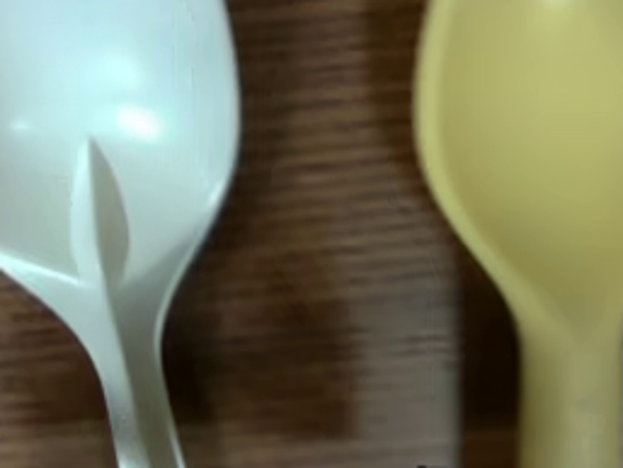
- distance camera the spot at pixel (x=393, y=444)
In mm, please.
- 114 mm.
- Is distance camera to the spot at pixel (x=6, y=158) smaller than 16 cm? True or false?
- True.
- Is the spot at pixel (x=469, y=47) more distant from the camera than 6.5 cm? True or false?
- True.
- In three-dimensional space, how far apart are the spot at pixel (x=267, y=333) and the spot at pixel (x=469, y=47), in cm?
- 4.4 cm.
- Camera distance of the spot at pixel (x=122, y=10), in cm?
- 8.1 cm.
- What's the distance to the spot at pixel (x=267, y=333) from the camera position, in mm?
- 105 mm.
